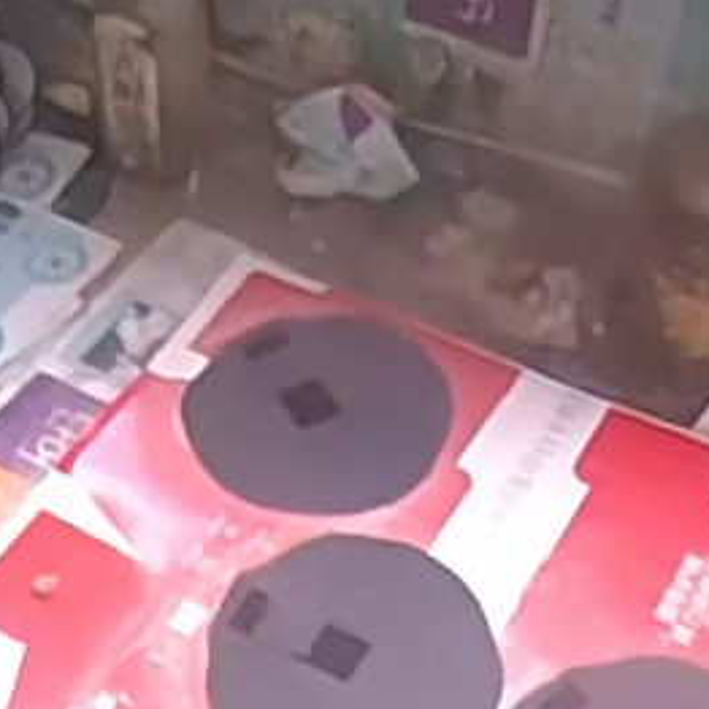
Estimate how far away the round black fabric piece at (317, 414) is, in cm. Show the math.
Opposite edges: (181, 414), (453, 414)
Actual size ≈ 15.6 cm
Size in the image = 453 − 181 = 272 px
Focal length ≈ 1660 px
Depth = focal length × actual size ÷ size in the image = 1660 × 15.6 ÷ 272 = 95.2 cm
